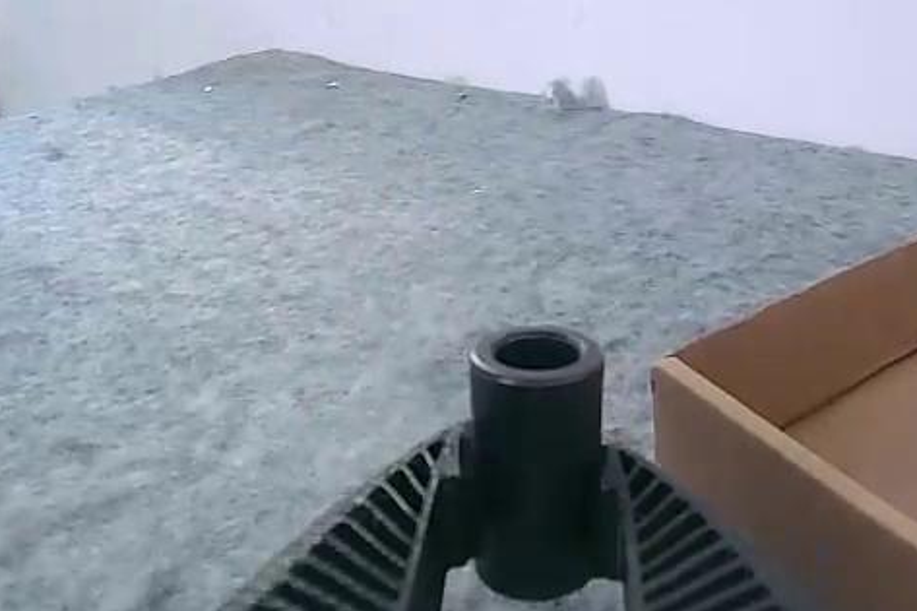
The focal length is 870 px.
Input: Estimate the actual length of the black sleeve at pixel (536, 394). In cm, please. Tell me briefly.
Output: Roughly 3.7 cm.
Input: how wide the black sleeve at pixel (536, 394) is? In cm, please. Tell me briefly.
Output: About 1.8 cm across.
